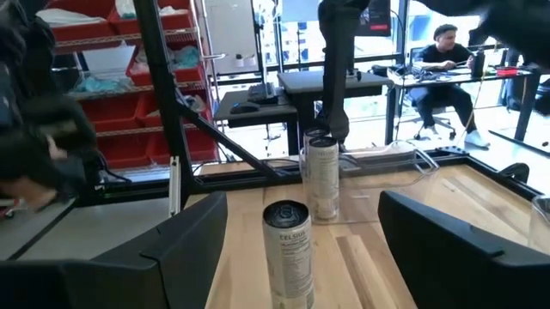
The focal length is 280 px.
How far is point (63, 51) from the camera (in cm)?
235.0
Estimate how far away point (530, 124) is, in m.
3.28
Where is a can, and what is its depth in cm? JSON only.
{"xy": [287, 219], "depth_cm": 31.4}
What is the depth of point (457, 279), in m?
0.07
